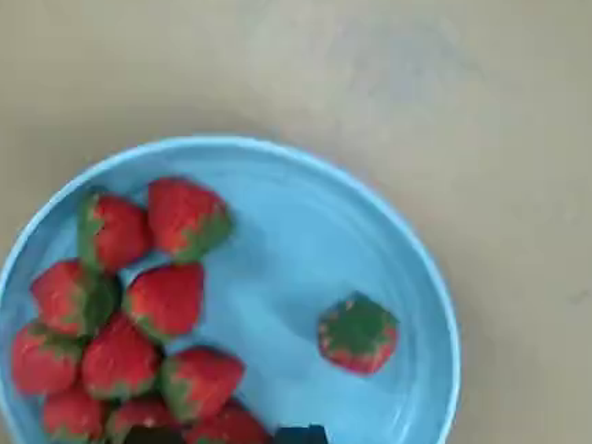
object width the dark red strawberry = 3.1 centimetres
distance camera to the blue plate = 24.0 centimetres
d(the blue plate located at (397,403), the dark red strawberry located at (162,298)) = 11.5 centimetres
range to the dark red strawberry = 21.0 centimetres
